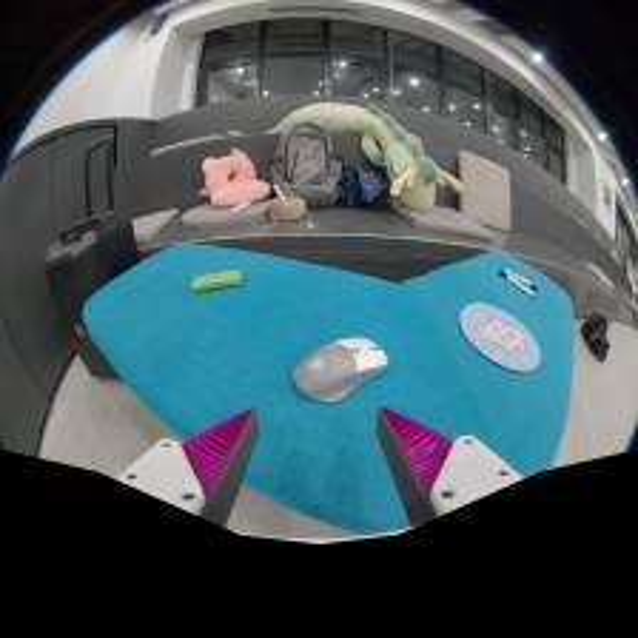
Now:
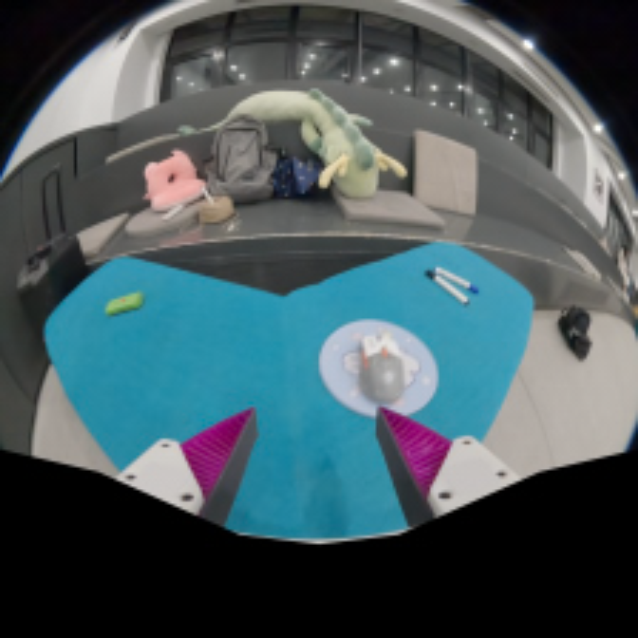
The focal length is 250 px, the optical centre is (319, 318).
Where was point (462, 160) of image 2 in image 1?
[498, 179]
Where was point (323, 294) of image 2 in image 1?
[434, 283]
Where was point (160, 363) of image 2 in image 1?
[298, 337]
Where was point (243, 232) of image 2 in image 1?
[326, 230]
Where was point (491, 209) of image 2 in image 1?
[521, 225]
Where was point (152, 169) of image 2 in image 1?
[211, 164]
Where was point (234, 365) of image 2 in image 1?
[390, 337]
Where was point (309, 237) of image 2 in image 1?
[391, 240]
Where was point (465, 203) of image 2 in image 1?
[502, 220]
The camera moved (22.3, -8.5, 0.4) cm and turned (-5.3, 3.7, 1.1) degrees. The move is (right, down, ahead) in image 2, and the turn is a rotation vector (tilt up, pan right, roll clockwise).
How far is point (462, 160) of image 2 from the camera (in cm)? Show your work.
Match in image 1: (498, 179)
Lens distortion: too large to triangulate
Depth by eye ≈ 107.2 cm
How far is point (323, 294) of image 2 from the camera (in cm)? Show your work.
Match in image 1: (434, 283)
Lens distortion: too large to triangulate
Depth by eye ≈ 53.7 cm
